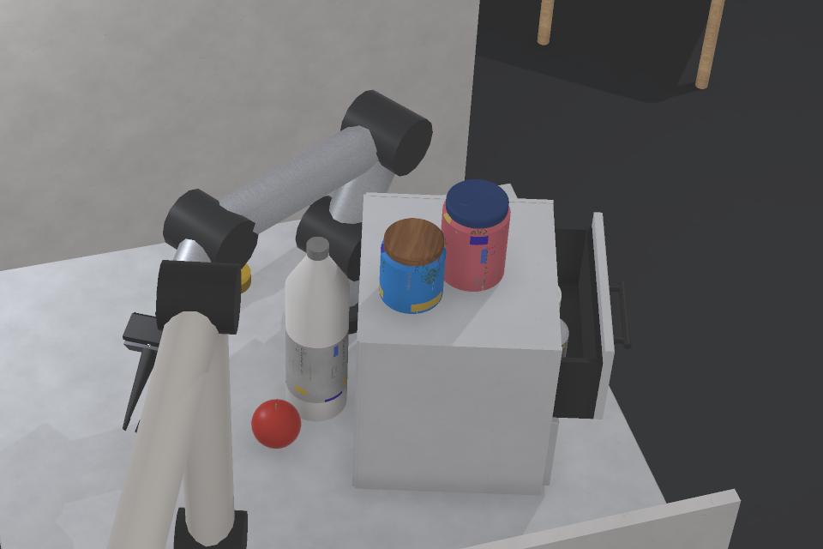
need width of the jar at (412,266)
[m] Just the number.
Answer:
0.08
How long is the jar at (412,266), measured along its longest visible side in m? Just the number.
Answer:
0.12
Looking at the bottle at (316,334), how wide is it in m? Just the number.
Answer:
0.09
